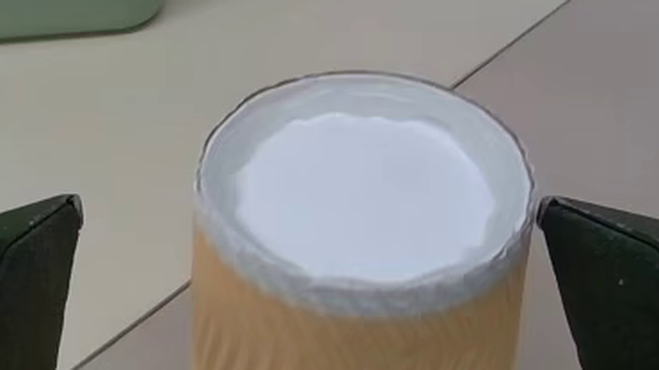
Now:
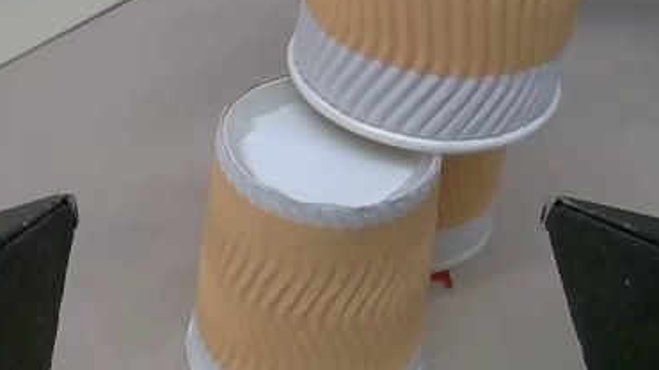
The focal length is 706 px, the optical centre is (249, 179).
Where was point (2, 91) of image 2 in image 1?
hidden
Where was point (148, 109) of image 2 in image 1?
hidden
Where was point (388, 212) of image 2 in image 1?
moved
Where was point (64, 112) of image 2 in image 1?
hidden
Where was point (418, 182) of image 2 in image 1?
moved
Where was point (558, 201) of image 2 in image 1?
on the gripper
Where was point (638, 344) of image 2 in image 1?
on the gripper
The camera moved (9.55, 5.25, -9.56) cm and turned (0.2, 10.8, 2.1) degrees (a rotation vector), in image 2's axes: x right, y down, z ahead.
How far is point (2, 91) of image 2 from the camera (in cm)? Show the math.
Match in image 1: hidden, so can't triangulate
Depth ~ 31.3 cm
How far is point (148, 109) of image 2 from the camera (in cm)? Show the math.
Match in image 1: hidden, so can't triangulate
Depth ~ 30.8 cm
